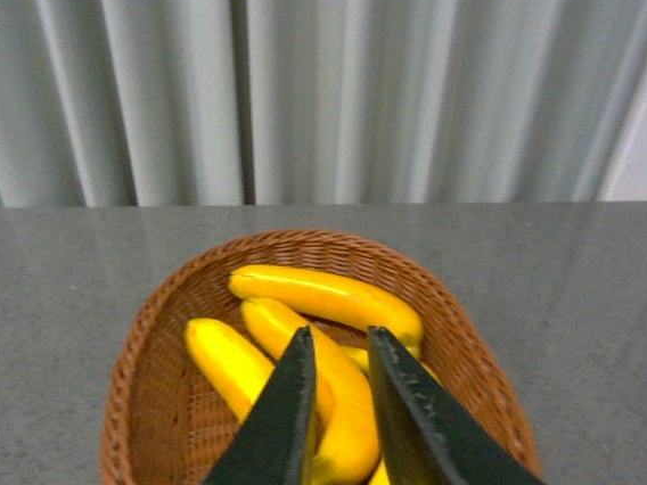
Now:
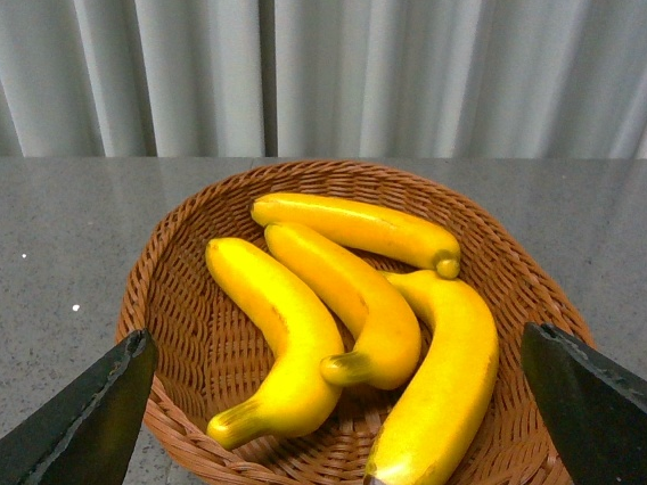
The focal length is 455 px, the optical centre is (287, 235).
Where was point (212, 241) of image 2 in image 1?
[191, 323]
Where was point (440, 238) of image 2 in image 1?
[404, 318]
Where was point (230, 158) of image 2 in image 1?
[210, 207]
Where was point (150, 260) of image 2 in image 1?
[132, 352]
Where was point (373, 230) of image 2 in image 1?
[343, 305]
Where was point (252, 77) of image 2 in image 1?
[229, 131]
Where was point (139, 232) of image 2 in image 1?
[121, 298]
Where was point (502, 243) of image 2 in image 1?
[460, 326]
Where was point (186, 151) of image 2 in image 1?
[166, 197]
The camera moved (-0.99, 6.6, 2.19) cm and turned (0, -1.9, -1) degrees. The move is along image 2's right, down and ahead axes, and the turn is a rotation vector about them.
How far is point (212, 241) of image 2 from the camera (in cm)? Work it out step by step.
In image 1: (191, 323)
Lens distortion: small
Corrected for the turn = (191, 323) rotated by (0, 1.9, 1) degrees = (205, 321)
Disparity in y = 321 - 241 = 80 px
Pixels from centre = 321 - 235 = 86 px
Depth = (focal length * move down - pixels from centre * move ahead) / disparity = (455 * 6.6 - 86 * 2.19) / 80 = (3003 - 188.34) / 80 = 2814.66 / 80 = 35.2 cm
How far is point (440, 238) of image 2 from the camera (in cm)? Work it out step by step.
In image 1: (404, 318)
Lens distortion: small
Corrected for the turn = (404, 318) rotated by (0, 1.9, 1) degrees = (419, 321)
Disparity in y = 321 - 238 = 83 px
Pixels from centre = 321 - 235 = 86 px
Depth = (focal length * move down - pixels from centre * move ahead) / disparity = (455 * 6.6 - 86 * 2.19) / 83 = (3003 - 188.34) / 83 = 2814.66 / 83 = 33.9 cm
